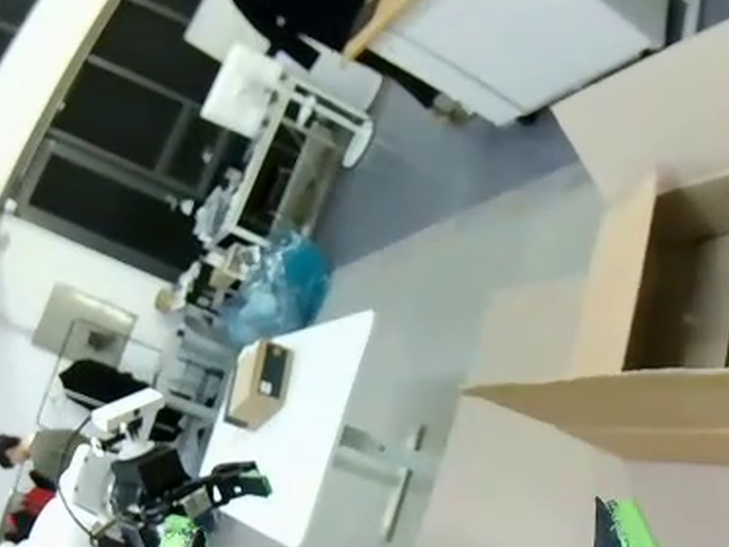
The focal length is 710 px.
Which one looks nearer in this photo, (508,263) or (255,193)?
(508,263)

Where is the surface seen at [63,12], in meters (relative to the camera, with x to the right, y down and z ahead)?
(-2.672, -2.407, 5.783)

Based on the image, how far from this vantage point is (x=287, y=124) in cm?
518.8

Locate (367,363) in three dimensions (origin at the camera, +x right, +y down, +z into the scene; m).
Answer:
(0.014, 0.443, 3.510)

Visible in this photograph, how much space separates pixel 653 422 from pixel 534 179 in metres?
2.41

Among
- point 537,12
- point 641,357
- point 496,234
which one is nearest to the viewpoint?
point 641,357

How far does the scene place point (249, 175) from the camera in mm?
4586

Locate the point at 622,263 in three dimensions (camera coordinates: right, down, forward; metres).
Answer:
(0.248, -0.014, 0.662)

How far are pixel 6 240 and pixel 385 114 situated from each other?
125.22 inches

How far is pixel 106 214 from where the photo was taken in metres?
5.83

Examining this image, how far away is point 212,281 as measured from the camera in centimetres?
487.1

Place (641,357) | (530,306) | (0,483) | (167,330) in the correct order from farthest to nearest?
(167,330), (0,483), (530,306), (641,357)

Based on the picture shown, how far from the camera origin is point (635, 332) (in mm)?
740

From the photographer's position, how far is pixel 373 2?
303.3cm

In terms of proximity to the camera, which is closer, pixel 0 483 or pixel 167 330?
pixel 0 483

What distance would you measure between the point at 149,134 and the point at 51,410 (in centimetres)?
252.4

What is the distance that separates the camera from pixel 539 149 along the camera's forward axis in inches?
113.60

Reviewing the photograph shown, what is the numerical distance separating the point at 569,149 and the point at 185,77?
14.836 feet

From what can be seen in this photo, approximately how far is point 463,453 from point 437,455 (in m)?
1.66

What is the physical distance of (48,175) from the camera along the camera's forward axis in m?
5.67

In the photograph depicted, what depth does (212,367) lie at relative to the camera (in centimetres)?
576.6

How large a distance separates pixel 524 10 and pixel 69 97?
4.64 meters

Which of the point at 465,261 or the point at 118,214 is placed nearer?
the point at 465,261
